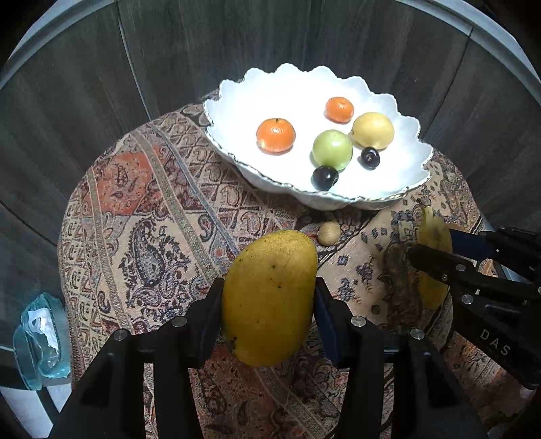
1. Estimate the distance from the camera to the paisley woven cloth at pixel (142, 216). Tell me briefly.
Looks like 8.1 in.
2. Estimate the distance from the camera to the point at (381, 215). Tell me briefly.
Looks like 8.5 in.
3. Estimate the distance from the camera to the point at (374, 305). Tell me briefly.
Looks like 6.7 in.
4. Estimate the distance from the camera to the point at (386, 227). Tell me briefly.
Looks like 8.3 in.
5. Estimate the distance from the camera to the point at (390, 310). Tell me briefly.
Looks like 6.5 in.
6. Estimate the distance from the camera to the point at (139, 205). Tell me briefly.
Looks like 8.3 in.
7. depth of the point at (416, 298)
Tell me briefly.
Estimated at 6.7 in.
